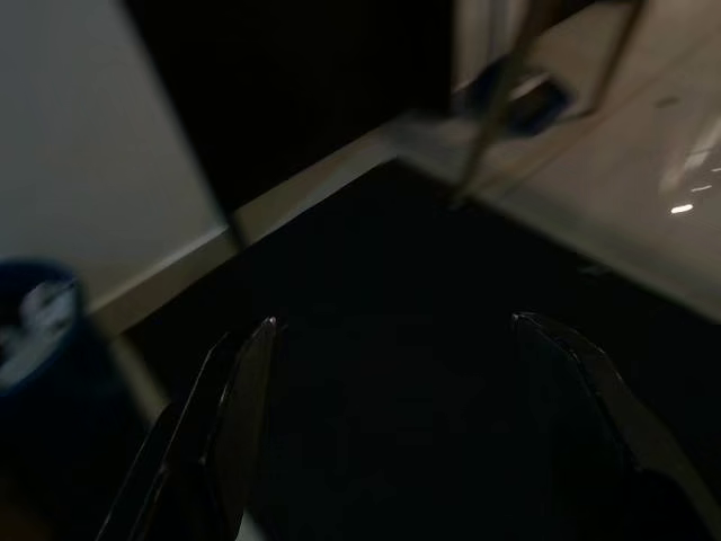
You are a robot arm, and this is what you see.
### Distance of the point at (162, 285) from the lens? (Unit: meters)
1.058 m

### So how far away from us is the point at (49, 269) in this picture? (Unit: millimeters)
793 mm

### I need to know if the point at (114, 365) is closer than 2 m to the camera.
Yes

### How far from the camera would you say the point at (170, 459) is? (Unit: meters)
0.066 m

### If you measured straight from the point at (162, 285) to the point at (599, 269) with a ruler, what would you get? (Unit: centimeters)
97.9 cm

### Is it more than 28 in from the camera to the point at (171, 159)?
Yes

